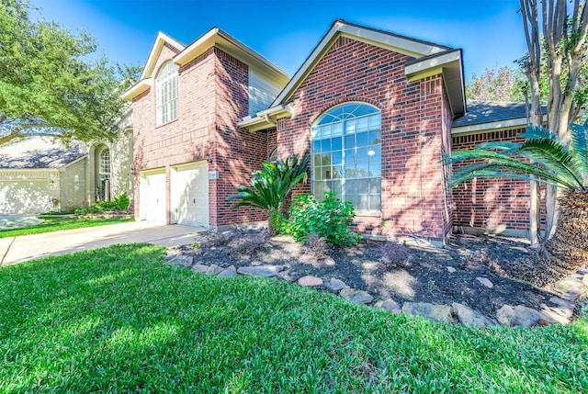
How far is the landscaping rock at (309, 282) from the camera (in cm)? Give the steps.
Endpoints: (297, 281), (323, 281)
Real size ≈ 36.9 cm
Size in pixels = 323 - 297 = 26 px
Focal length ≈ 240 px
Distance from the camera = focal length * real size / size in pixels = 240 * 36.9 / 26 = 340.6 cm
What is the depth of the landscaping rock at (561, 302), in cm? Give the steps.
Endpoints: (550, 298), (575, 307)
Real size ≈ 30.8 cm
Size in pixels = sqrt((575 - 550)^2 + (307 - 298)^2) = 27 px
Distance from the camera = focal length * real size / size in pixels = 240 * 30.8 / 27 = 273.8 cm
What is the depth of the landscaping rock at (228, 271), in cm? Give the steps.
Endpoints: (217, 274), (236, 271)
Real size ≈ 31.5 cm
Size in pixels = sqrt((236 - 217)^2 + (274 - 271)^2) = 19 px
Distance from the camera = focal length * real size / size in pixels = 240 * 31.5 / 19 = 397.9 cm
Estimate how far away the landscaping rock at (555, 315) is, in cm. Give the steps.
Endpoints: (539, 311), (571, 313)
Real size ≈ 33.7 cm
Size in pixels = sqrt((571 - 539)^2 + (313 - 311)^2) = 32 px
Distance from the camera = focal length * real size / size in pixels = 240 * 33.7 / 32 = 252.8 cm
